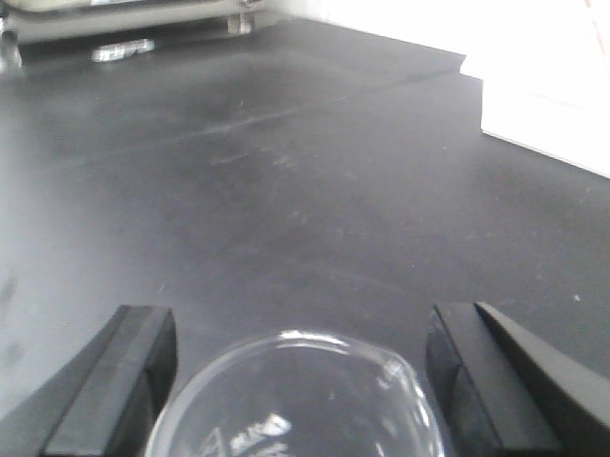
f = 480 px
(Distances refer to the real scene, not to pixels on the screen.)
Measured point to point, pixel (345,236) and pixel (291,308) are 0.075 m apart.
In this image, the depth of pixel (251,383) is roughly 0.202 m.
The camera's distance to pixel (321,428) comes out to 0.194 m.
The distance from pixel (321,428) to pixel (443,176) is 0.247 m.
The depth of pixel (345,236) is 0.313 m.
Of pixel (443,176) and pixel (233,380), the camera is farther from pixel (443,176).
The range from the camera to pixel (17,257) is 0.302 m.
